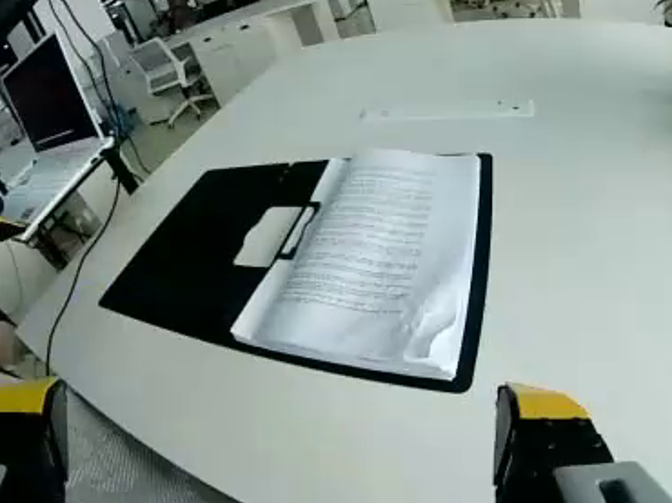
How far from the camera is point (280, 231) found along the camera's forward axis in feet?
1.56

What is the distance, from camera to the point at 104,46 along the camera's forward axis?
2912 millimetres

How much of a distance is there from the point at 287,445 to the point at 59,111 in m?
0.73

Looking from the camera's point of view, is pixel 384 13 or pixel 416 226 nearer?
pixel 416 226

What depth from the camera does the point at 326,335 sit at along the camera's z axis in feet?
1.09

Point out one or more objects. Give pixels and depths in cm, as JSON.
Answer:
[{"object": "pages", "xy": [378, 253], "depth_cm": 39.0}]

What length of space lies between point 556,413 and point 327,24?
3.78 metres

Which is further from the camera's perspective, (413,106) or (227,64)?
(227,64)

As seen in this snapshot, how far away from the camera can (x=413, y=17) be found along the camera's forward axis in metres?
2.10

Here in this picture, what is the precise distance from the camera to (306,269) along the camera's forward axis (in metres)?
0.40

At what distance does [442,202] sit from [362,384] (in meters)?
0.22

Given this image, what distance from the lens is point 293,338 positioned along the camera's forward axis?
34.0cm

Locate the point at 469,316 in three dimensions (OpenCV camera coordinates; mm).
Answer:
(117, 57, 316)

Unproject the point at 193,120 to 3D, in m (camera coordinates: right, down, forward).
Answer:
(-1.262, -1.180, 3.138)

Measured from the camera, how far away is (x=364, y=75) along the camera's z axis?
806 mm

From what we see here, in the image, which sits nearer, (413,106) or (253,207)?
(253,207)

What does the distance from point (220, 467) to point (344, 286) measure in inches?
7.96

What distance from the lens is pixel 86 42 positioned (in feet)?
10.26
